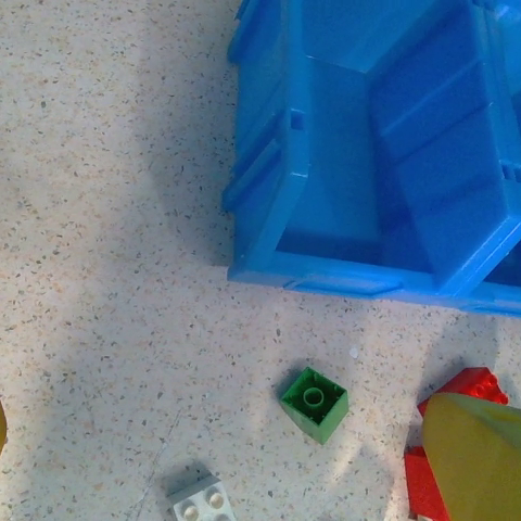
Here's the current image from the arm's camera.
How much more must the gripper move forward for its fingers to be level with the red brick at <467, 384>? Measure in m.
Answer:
0.177 meters or so.
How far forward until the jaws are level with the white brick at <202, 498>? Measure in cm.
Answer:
About 8.6 centimeters along the axis.
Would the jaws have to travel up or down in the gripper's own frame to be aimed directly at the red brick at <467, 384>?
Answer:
To aim directly at the red brick at <467, 384>, the end effector must shift, in its own frame, down.
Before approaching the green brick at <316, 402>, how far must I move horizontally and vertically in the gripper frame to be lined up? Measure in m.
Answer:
Shift 0.070 meters to the right and 0.141 meters down.
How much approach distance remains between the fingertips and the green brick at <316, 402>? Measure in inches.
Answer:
Still 5.6 inches.
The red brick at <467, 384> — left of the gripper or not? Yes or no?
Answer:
no
